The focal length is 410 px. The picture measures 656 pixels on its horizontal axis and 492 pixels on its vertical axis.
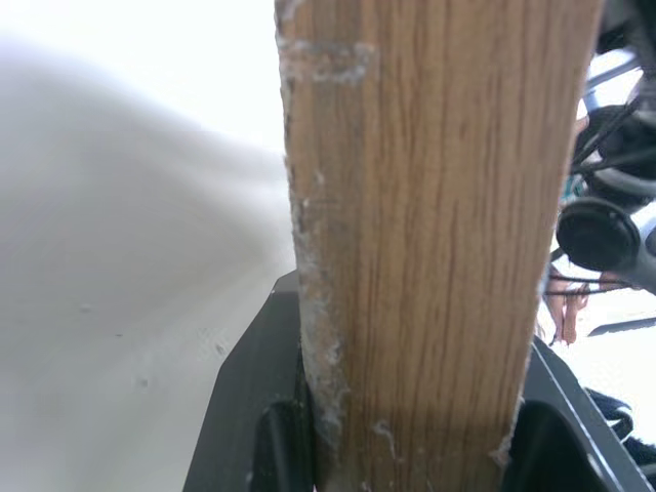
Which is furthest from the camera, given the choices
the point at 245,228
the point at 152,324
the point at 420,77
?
the point at 245,228

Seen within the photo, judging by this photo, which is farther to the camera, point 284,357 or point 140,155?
point 140,155

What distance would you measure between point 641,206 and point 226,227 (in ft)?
1.037

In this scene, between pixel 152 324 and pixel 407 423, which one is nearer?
pixel 407 423

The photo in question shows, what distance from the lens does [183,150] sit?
18.1cm

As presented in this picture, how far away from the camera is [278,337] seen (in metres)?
0.070

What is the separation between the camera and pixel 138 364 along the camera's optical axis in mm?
136

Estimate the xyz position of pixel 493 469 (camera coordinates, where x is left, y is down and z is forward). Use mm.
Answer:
(-26, 34, 61)

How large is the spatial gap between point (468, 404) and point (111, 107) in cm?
16.5

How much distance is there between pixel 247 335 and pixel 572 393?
0.054 metres

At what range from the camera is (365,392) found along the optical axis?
2.32 inches

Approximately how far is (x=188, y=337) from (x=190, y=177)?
0.070 meters

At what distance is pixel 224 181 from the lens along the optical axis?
0.196 metres

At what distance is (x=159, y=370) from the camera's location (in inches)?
5.54

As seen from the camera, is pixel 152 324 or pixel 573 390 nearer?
pixel 573 390

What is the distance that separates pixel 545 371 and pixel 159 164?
15.7 cm

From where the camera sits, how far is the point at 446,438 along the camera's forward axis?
60 mm

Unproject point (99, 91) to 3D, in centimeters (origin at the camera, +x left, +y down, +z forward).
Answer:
(8.8, -6.1, 15.6)

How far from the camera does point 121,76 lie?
0.542 feet

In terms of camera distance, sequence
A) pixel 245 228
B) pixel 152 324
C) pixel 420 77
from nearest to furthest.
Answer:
pixel 420 77
pixel 152 324
pixel 245 228

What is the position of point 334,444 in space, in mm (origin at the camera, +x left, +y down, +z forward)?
(-1, 30, 62)

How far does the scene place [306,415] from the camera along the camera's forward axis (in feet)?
0.202
